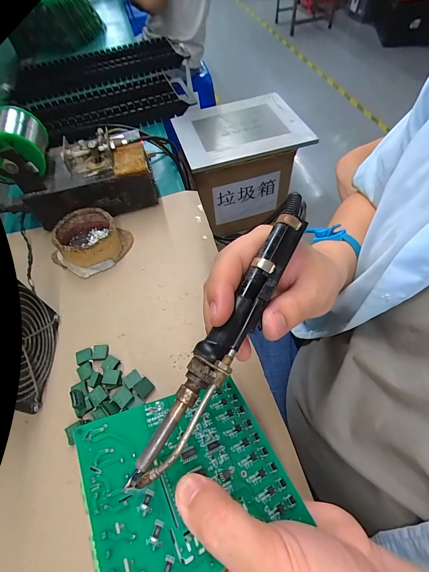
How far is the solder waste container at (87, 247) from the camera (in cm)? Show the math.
Edges: (109, 214), (62, 267)
Real size ~ 10.1 cm
Size in the image = sqrt((109 - 62)**2 + (267 - 214)**2) = 71 px
Focal length ~ 290 px
Distance from the camera = focal length * real size / size in the image = 290 * 10.1 / 71 = 41.3 cm
